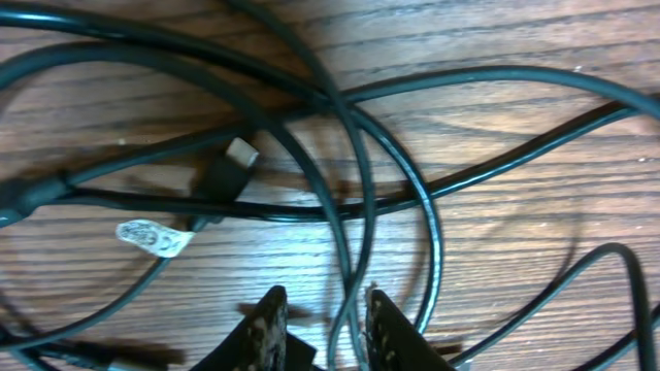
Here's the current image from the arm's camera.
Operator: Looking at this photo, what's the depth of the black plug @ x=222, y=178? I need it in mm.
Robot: 99 mm
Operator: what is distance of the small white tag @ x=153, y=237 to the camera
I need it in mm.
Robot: 98 mm
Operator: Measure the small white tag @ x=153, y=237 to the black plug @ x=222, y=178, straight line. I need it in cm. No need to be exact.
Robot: 3 cm
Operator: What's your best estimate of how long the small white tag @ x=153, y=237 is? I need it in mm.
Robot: 20 mm
